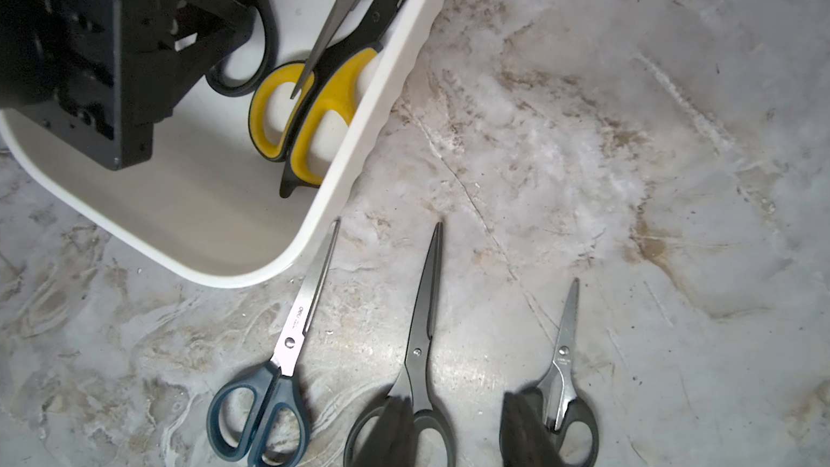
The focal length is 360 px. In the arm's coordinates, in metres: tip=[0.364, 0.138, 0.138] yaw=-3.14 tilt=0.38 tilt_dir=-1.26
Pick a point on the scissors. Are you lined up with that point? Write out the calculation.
Scissors: pixel (270, 381)
Going straight down, the gripper lands at: (486, 277)
Gap right in the picture: about -0.138 m
Gap up in the picture: about -0.068 m
Picture right, in the arm's axes = (cos(yaw), sin(yaw)) = (cos(-3.14), sin(-3.14)) = (-1.000, -0.002)
Picture up, in the arm's axes = (-sin(yaw), cos(yaw)) = (0.002, -1.000)
Move = gap right * picture right + gap up * picture up = -0.138 * (-1.000, -0.002) + (-0.068) * (0.002, -1.000) = (0.138, 0.068) m
Goal = tip + move = (0.364, 0.138) + (0.138, 0.068) = (0.502, 0.206) m
Length of the move = sqrt(0.138^2 + 0.068^2) = 0.154 m
Lined up (within 0.02 m)? 0.154 >= 0.02, so no
